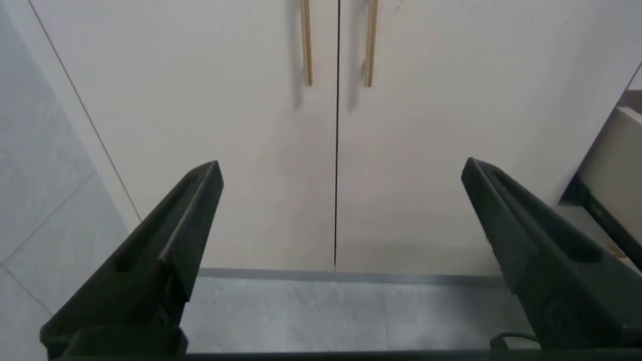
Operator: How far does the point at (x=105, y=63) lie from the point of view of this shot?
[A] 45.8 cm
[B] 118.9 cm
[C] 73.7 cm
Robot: A
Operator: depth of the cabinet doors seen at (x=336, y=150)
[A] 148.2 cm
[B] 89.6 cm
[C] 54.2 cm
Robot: C
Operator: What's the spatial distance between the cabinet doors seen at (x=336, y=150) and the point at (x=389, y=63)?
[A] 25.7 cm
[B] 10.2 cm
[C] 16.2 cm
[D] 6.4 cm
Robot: C
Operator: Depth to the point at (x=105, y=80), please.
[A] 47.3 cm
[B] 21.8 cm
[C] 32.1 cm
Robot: A
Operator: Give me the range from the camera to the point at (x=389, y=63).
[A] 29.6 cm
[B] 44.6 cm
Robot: B
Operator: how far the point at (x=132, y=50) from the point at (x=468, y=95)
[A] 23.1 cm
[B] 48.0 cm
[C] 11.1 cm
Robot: B
